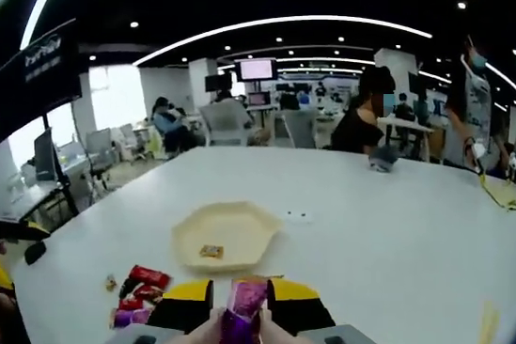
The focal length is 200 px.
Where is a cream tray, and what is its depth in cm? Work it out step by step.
Position in the image: (256, 226)
Endpoints: (171, 242), (275, 235)
Size in the image = sqrt((275 - 171)^2 + (242 - 235)^2) = 104 px
Actual size ≈ 21.0 cm
Distance from the camera = focal length * actual size / size in the image = 200 * 21.0 / 104 = 40.4 cm
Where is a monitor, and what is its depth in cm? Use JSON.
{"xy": [256, 69], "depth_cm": 247.8}
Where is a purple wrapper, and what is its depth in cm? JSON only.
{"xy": [239, 328], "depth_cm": 9.6}
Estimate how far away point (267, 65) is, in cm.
245.0
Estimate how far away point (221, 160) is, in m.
0.905
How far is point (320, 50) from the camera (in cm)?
476.1
